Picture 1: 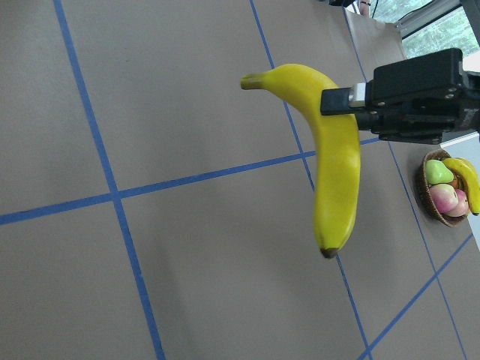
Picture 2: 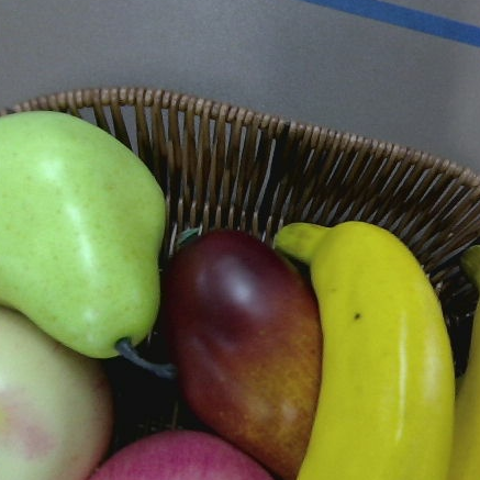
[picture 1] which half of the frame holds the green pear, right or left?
right

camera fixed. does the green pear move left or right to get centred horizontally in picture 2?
right

